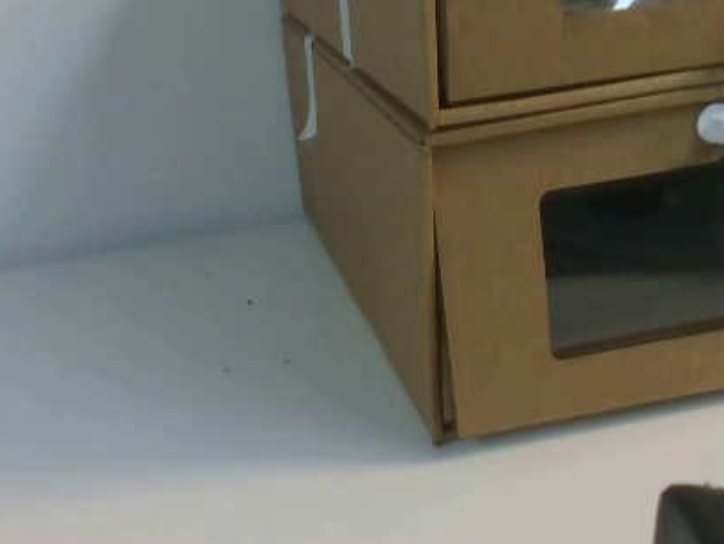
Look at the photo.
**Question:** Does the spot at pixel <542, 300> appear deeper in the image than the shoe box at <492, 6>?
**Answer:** Yep

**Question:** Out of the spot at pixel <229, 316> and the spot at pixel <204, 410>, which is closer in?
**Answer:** The spot at pixel <204, 410>

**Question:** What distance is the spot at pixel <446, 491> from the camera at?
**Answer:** 42.5 cm

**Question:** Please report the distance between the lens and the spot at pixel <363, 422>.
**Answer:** 47.8 cm

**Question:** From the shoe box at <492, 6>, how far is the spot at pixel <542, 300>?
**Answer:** 12.1 cm

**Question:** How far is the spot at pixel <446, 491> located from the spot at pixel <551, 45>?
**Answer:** 17.4 cm

